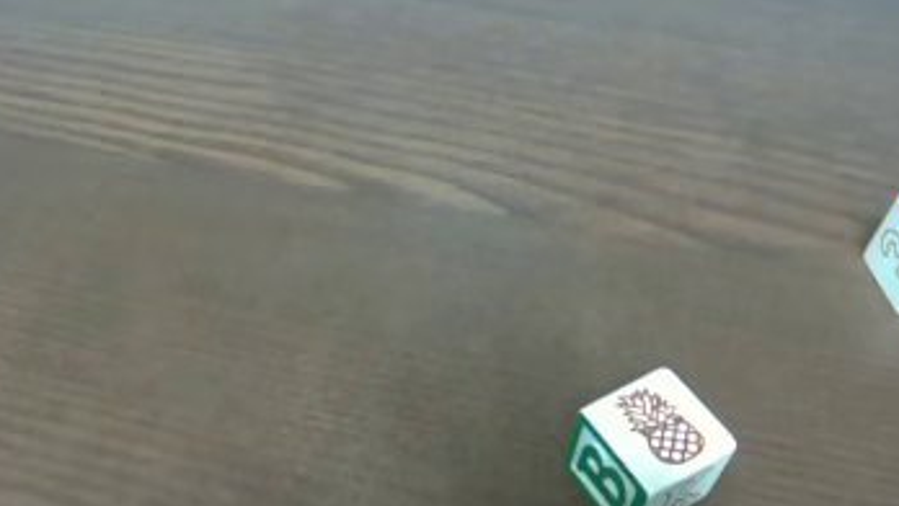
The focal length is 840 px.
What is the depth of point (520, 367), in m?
0.266
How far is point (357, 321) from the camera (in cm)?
27.6
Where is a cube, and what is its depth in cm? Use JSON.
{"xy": [652, 447], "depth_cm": 21.4}
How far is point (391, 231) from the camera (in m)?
0.303
